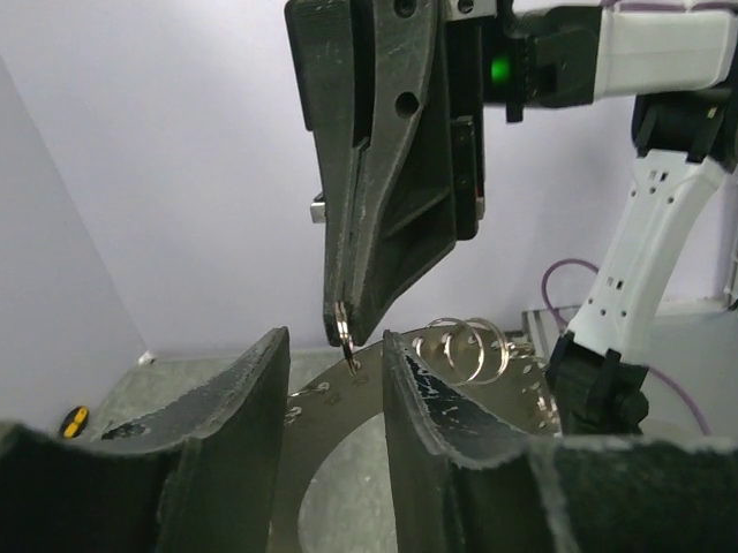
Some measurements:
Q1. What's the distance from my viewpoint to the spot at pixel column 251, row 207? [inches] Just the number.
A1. 31.0

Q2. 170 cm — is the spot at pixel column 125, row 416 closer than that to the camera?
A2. yes

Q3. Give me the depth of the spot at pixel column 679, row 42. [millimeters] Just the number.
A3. 364

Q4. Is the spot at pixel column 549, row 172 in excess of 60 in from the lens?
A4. no

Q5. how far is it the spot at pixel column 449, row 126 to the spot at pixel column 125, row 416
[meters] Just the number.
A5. 0.784

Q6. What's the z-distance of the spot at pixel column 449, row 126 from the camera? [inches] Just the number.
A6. 7.5

